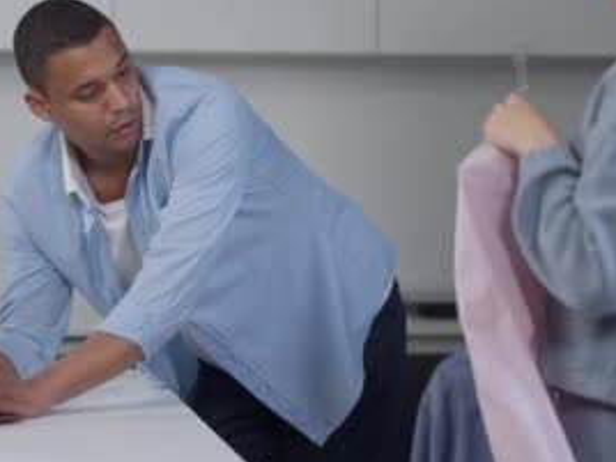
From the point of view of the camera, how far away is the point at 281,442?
2625 mm

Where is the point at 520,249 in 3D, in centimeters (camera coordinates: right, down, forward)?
(24, 2, 185)

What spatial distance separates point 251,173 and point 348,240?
0.24 meters

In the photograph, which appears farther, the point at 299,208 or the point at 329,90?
the point at 329,90

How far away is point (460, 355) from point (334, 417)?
48cm

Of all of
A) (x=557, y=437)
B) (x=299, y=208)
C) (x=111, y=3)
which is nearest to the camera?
(x=557, y=437)

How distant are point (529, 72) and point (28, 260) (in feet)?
7.30

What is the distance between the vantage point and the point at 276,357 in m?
2.55

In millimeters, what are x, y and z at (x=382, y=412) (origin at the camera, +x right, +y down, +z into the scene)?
(124, 304, 2735)

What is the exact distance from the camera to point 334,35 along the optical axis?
400 centimetres

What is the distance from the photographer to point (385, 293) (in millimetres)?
2783

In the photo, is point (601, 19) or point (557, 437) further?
point (601, 19)

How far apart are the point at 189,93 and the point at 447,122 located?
2062 mm

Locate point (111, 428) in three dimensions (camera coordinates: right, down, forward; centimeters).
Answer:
(-26, 26, 216)

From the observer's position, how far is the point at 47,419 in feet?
7.29

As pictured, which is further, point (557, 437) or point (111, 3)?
point (111, 3)

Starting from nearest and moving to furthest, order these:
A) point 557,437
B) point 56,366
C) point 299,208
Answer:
point 557,437 → point 56,366 → point 299,208

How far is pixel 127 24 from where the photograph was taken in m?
3.88

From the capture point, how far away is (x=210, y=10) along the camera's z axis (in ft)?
12.8

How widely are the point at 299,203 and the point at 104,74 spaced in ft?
1.61

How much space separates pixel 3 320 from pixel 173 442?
63 cm

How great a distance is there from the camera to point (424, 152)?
441cm

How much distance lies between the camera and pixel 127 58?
2.38m
